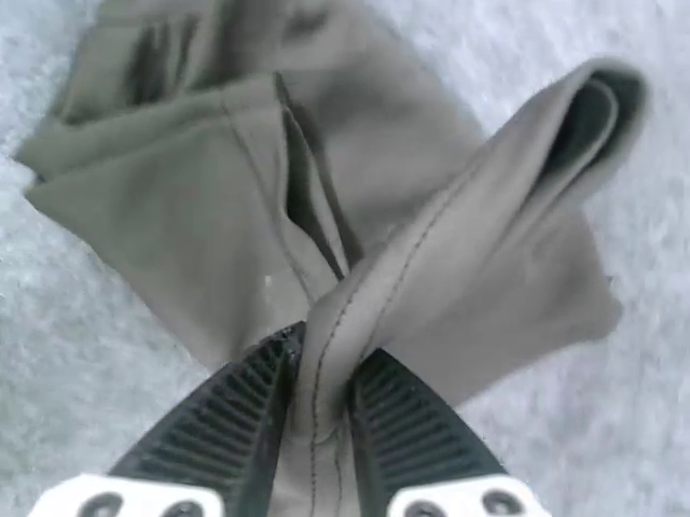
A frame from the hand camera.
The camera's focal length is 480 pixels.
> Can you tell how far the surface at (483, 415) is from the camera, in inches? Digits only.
8.7
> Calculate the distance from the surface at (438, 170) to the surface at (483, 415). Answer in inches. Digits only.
4.6
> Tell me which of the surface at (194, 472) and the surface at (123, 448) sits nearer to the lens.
surface at (194, 472)
